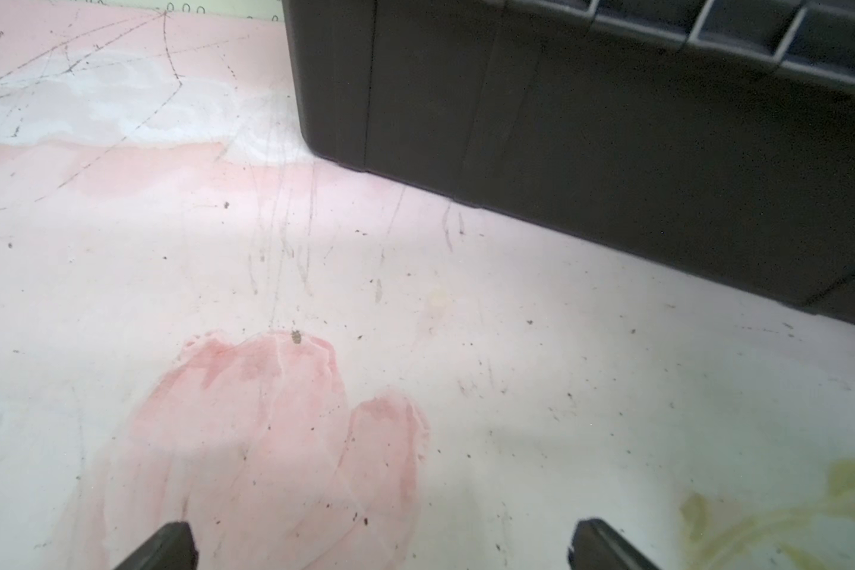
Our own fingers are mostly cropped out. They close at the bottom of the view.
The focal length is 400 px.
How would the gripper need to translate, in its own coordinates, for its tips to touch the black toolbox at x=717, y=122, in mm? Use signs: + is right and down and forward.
[+128, -81, +105]

